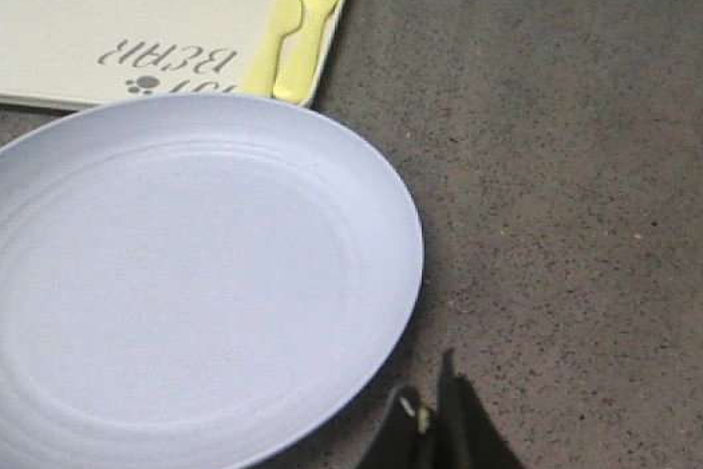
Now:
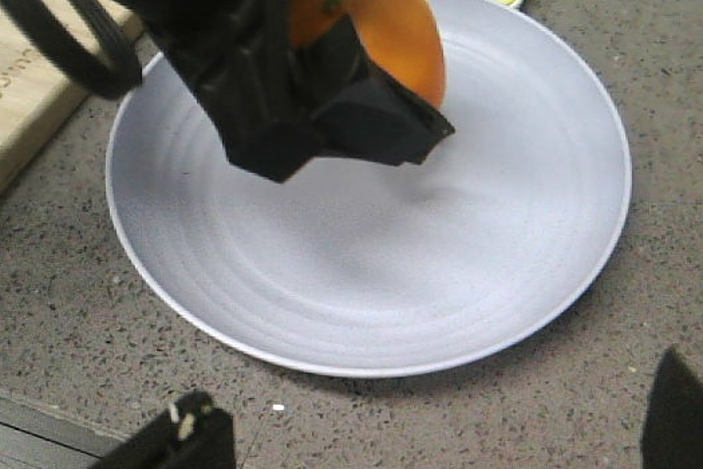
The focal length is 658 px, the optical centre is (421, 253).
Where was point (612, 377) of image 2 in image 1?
hidden
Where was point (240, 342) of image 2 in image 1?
out of view
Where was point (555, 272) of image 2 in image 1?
[367, 341]
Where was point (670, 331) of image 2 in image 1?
[486, 373]
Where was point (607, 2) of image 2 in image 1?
[394, 87]
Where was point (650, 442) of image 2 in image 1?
on the gripper
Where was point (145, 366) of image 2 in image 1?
out of view
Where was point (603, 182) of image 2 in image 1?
[401, 248]
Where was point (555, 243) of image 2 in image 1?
[366, 313]
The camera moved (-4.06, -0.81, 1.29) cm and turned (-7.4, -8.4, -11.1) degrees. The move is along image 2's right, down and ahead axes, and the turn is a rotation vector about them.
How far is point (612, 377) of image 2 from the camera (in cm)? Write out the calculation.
In image 1: hidden, so can't triangulate
Estimated depth ~ 26.9 cm
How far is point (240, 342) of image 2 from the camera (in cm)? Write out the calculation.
In image 1: out of view, so can't triangulate
Estimated depth ~ 24.0 cm
